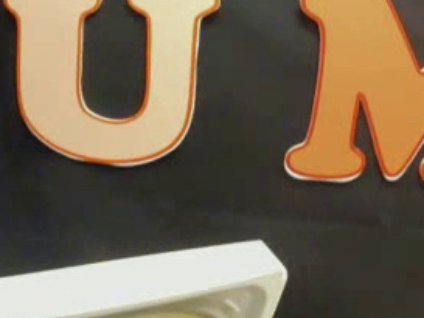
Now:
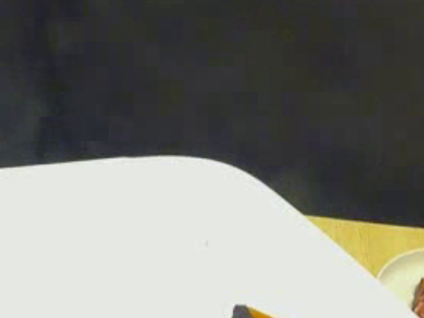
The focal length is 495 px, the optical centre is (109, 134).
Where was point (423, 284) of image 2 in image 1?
out of view
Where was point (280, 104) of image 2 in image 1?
hidden
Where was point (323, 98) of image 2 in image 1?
hidden
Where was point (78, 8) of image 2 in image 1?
[50, 225]
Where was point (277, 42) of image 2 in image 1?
hidden
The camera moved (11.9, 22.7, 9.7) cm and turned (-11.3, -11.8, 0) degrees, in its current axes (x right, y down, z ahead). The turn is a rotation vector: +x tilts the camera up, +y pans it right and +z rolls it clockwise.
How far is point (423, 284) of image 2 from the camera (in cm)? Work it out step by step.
Same point in image 1: out of view, so can't triangulate
Depth ≈ 39.3 cm
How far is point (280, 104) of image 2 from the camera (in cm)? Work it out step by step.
Same point in image 1: hidden, so can't triangulate
Depth ≈ 64.3 cm
